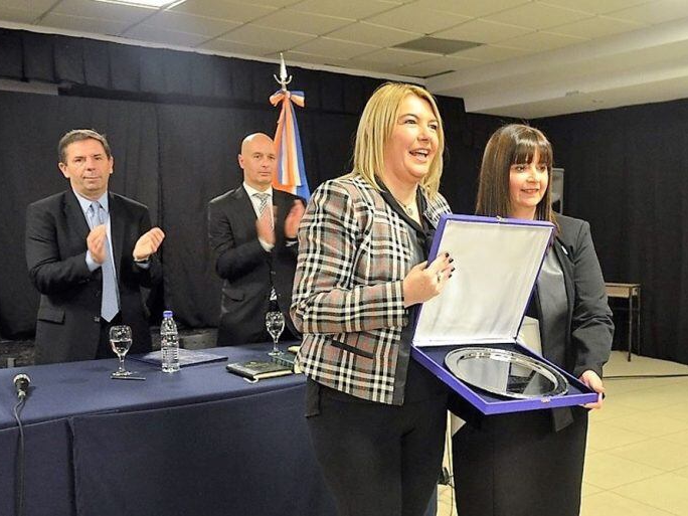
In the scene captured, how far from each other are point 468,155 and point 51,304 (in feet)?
18.1

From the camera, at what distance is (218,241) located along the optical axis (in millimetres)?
3338

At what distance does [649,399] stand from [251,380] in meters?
3.98

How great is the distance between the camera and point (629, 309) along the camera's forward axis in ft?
22.8

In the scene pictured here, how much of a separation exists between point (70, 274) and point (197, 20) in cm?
271

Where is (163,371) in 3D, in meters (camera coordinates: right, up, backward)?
(-0.61, -0.38, -2.36)

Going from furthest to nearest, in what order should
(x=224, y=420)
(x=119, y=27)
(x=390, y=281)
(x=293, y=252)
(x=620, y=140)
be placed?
(x=620, y=140) → (x=119, y=27) → (x=293, y=252) → (x=224, y=420) → (x=390, y=281)

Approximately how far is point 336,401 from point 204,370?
111 cm

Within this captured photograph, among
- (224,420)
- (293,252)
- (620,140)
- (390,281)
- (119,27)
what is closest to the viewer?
(390,281)

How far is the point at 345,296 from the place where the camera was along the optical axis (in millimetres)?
1321

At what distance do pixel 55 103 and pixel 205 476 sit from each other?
3859 millimetres

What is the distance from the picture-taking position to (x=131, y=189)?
218 inches

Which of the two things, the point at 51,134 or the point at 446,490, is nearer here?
the point at 446,490

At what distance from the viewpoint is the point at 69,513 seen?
1.93 m

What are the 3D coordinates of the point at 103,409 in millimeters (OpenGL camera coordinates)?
(-667, -421, -1939)

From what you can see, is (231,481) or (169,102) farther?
(169,102)

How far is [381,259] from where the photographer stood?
1.38 metres

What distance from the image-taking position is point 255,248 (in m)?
3.12

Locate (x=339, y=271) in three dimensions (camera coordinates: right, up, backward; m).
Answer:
(-0.01, -0.03, -1.36)

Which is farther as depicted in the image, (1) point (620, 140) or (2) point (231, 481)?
(1) point (620, 140)

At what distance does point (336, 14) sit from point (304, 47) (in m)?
1.01

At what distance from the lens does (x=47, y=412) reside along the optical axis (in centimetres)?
189

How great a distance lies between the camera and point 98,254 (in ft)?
8.66
